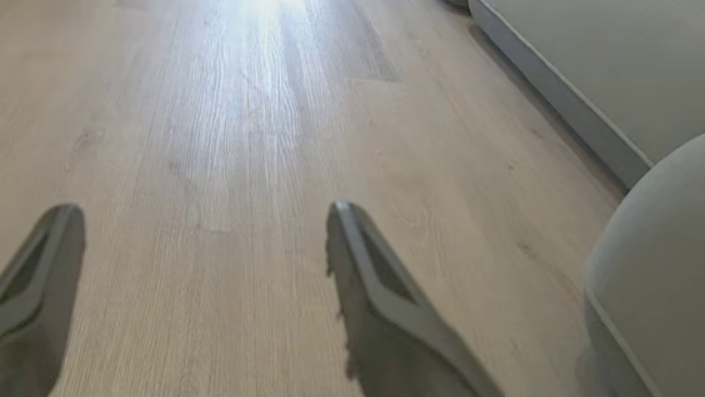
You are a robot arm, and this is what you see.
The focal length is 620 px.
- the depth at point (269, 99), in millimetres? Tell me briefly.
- From the viewpoint of this photo, point (269, 99) is 1275 mm away.
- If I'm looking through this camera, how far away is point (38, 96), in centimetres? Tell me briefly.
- The camera sees point (38, 96) at a depth of 109.7 cm.
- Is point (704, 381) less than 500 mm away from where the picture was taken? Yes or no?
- no
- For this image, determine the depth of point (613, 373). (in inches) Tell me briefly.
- The range from the camera to point (613, 373) is 29.2 in.
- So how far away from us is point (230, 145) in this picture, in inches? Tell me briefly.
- Along the camera's viewing axis, point (230, 145) is 43.3 in out.
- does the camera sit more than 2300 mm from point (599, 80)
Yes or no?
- no
